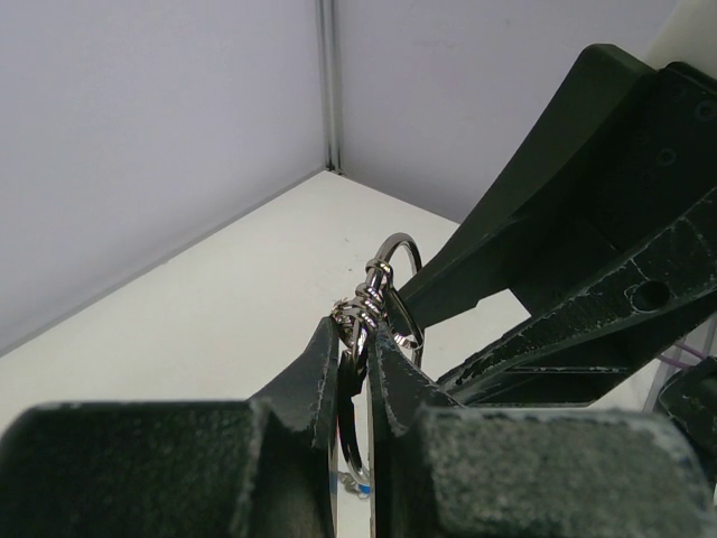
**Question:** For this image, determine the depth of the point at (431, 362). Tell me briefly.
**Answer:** Maybe 0.582 metres.

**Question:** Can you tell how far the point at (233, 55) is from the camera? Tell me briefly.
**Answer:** 0.721 metres or so.

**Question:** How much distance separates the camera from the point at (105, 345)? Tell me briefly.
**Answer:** Looks like 0.610 metres.

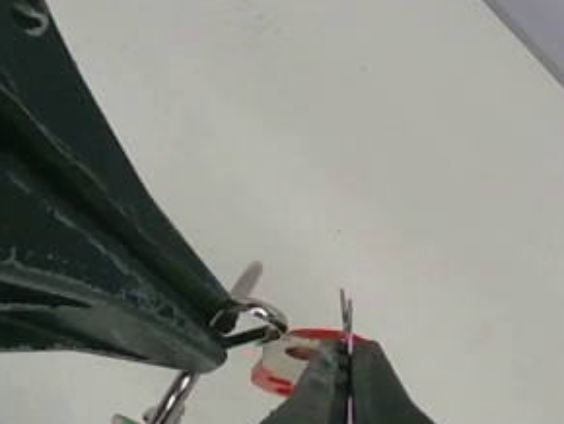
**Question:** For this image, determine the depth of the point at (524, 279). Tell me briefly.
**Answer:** Maybe 0.595 metres.

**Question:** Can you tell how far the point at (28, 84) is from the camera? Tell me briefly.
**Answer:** 0.109 metres or so.

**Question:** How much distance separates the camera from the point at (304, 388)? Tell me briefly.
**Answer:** Looks like 0.113 metres.

